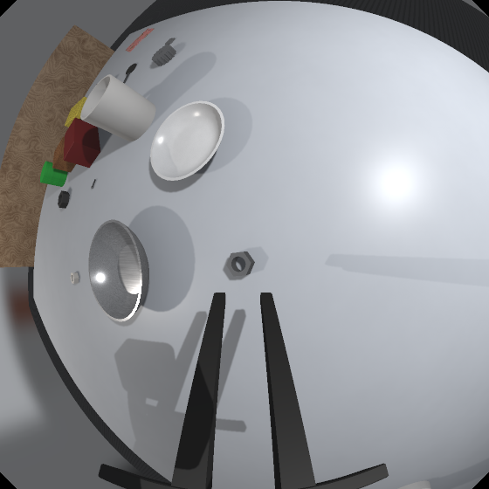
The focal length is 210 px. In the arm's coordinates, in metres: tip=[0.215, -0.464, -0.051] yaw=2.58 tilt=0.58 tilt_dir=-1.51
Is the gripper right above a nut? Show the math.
Nut: pixel (233, 265)
Spot straight below the gripper: (263, 284)
Gap right in the picture ≈ -0.025 m
Gap up in the picture ≈ 0.016 m
Picture right, in the arm's axes = (cos(yaw), sin(yaw)) = (cos(2.58), sin(2.58)) = (-0.846, 0.533)
Picture up, in the arm's axes = (-sin(yaw), cos(yaw)) = (-0.533, -0.846)
Move = gap right × picture right + gap up × picture up = -0.025 × (-0.846, 0.533) + 0.016 × (-0.533, -0.846) = (0.013, -0.027) m
Target = tip + move = (0.215, -0.464) + (0.013, -0.027) = (0.228, -0.491) m
Length of the move = √(0.013² + (-0.027)²) = 0.030 m
Lined up (within 0.02 m)? 0.030 ≥ 0.02, so no
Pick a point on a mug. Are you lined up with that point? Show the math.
Mug: pixel (118, 109)
Spot straight below the gripper: (263, 284)
Gap right in the picture ≈ -0.156 m
Gap up in the picture ≈ 0.194 m
Picture right, in the arm's axes = (cos(yaw), sin(yaw)) = (cos(2.58), sin(2.58)) = (-0.846, 0.533)
Picture up, in the arm's axes = (-sin(yaw), cos(yaw)) = (-0.533, -0.846)
Move = gap right × picture right + gap up × picture up = -0.156 × (-0.846, 0.533) + 0.194 × (-0.533, -0.846) = (0.029, -0.247) m
Target = tip + move = (0.215, -0.464) + (0.029, -0.247) = (0.244, -0.711) m
Length of the move = √(0.029² + (-0.247)²) = 0.249 m
Lined up (within 0.02 m)? 0.249 ≥ 0.02, so no
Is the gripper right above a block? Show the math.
Block: pixel (81, 143)
Spot straight below the gripper: (263, 284)
Gap right in the picture ≈ -0.285 m
Gap up in the picture ≈ 0.199 m
Picture right, in the arm's axes = (cos(yaw), sin(yaw)) = (cos(2.58), sin(2.58)) = (-0.846, 0.533)
Picture up, in the arm's axes = (-sin(yaw), cos(yaw)) = (-0.533, -0.846)
Move = gap right × picture right + gap up × picture up = -0.285 × (-0.846, 0.533) + 0.199 × (-0.533, -0.846) = (0.135, -0.320) m
Target = tip + move = (0.215, -0.464) + (0.135, -0.320) = (0.350, -0.784) m
Length of the move = √(0.135² + (-0.320)²) = 0.347 m
Lined up (within 0.02 m)? 0.347 ≥ 0.02, so no
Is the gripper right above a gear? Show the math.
Gear: pixel (163, 55)
Spot straight below the gripper: (263, 284)
Gap right in the picture ≈ -0.150 m
Gap up in the picture ≈ 0.338 m
Picture right, in the arm's axes = (cos(yaw), sin(yaw)) = (cos(2.58), sin(2.58)) = (-0.846, 0.533)
Picture up, in the arm's axes = (-sin(yaw), cos(yaw)) = (-0.533, -0.846)
Move = gap right × picture right + gap up × picture up = -0.150 × (-0.846, 0.533) + 0.338 × (-0.533, -0.846) = (-0.053, -0.366) m
Target = tip + move = (0.215, -0.464) + (-0.053, -0.366) = (0.162, -0.830) m
Length of the move = √((-0.053)² + (-0.366)²) = 0.370 m
Lined up (within 0.02 m)? 0.370 ≥ 0.02, so no
